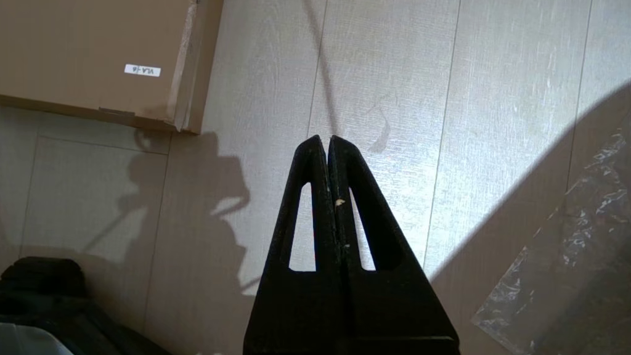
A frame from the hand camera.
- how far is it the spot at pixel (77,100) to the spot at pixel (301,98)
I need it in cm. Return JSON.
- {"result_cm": 28.9}
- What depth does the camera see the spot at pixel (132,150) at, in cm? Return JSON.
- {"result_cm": 55.2}
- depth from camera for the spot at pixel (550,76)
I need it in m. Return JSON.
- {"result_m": 0.561}
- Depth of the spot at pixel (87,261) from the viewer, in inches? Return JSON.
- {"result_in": 21.9}
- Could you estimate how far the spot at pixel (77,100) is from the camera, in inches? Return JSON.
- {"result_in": 16.9}
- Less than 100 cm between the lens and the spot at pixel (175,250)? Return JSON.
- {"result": true}
